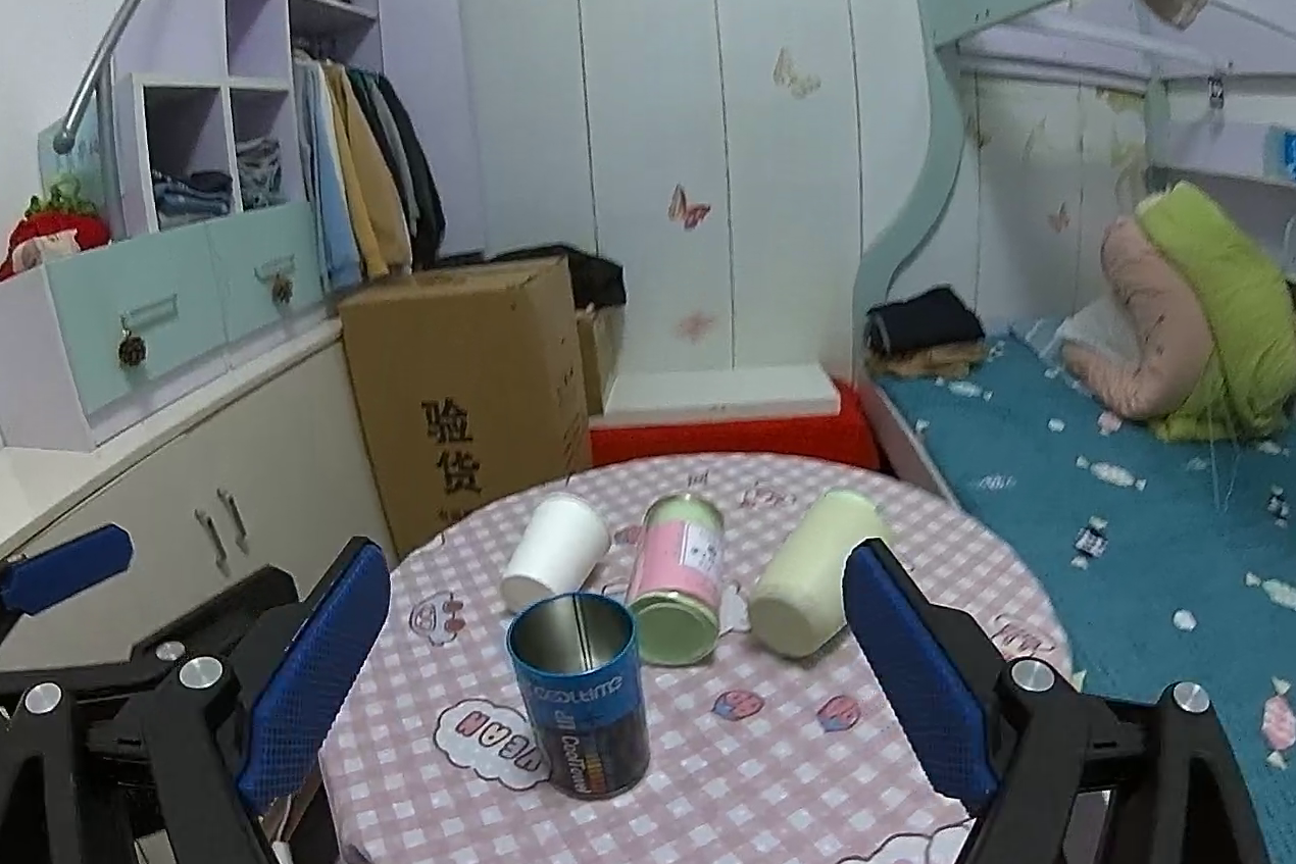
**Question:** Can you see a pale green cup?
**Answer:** yes

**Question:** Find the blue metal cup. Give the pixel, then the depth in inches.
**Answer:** (583,695), 10.8 inches

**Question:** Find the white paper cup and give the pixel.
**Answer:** (554,550)

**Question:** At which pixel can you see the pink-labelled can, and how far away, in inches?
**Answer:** (677,577), 16.0 inches

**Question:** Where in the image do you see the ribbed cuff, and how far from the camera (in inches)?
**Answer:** not in this picture

